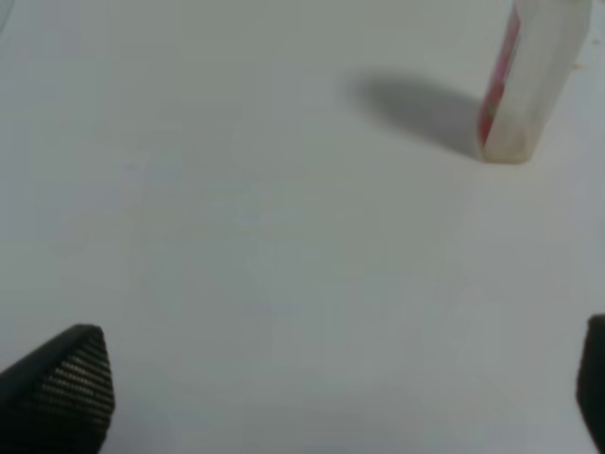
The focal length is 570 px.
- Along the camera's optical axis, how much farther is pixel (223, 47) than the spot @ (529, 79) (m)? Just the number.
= 0.16
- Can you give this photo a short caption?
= Gripper above a nearly empty surface
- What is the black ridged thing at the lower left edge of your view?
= It looks like one of the fingers of my own gripper.
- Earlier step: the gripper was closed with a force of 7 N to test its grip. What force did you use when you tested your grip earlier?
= I used a force of 7 N.
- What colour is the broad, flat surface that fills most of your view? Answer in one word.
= Grey
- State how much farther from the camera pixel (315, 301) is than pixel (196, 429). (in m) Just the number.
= 0.05
